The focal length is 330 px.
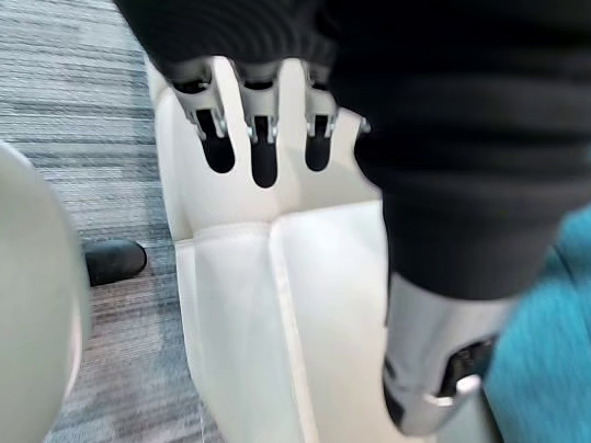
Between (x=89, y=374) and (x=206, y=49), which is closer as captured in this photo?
(x=206, y=49)

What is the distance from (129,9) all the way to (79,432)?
627mm

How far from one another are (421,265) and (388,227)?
1.0cm

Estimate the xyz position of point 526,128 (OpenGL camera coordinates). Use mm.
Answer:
(34, 13, -49)

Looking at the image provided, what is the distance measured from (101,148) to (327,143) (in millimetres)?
559

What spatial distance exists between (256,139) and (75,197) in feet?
1.702

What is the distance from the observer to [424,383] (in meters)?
0.076

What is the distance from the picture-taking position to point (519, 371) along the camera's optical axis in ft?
0.456

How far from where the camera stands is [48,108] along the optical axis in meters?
0.574

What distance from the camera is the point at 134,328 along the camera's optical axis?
0.553 metres

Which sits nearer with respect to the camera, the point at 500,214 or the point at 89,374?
the point at 500,214

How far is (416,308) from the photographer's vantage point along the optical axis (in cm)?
6.8

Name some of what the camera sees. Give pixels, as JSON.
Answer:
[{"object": "cushion", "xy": [586, 328]}]

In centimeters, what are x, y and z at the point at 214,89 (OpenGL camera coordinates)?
(-3.3, 5.3, -13.7)

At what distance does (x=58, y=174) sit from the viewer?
0.557 metres

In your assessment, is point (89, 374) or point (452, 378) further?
point (89, 374)

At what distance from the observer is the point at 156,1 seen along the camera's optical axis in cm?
6.9

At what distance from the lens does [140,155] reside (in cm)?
61.8
